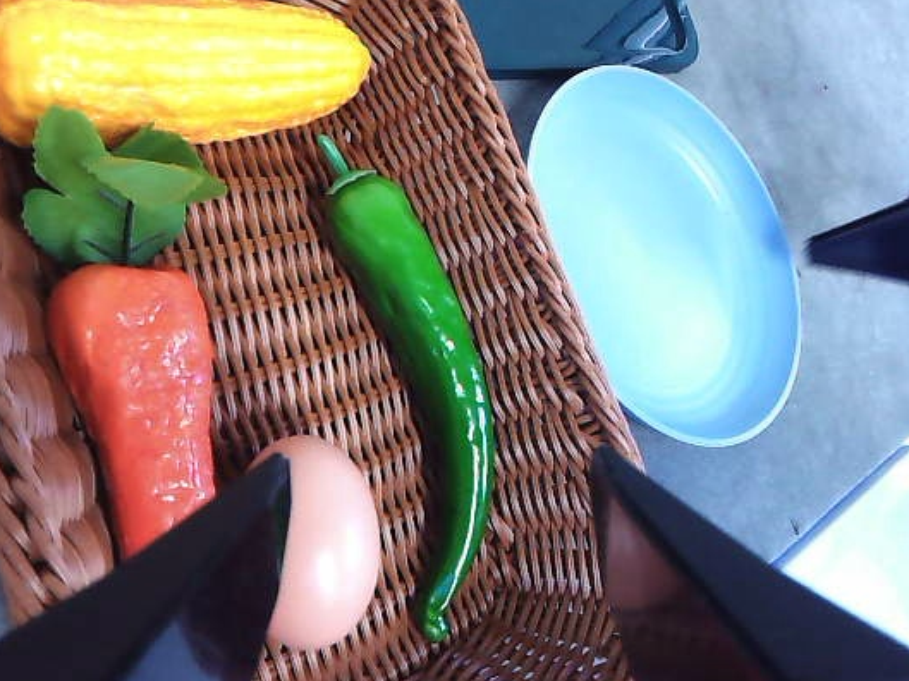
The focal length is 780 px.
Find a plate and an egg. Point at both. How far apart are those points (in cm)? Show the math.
Plate: pixel (667, 233), depth ~ 44.6 cm
Egg: pixel (332, 546), depth ~ 22.2 cm
Difference in the image plane ~ 18.8 cm
Depth difference = 44.6 - 22.2 = 22.4 cm
Total distance = sqrt(difference in the image plane**2 + depth difference**2) = sqrt(18.8**2 + 22.4**2) = 29.2 cm
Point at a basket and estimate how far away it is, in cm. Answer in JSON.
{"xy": [305, 365], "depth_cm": 28.0}
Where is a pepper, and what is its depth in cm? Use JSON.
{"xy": [382, 241], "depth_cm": 27.8}
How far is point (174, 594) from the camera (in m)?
0.082
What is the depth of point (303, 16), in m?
0.274
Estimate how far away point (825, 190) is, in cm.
56.7
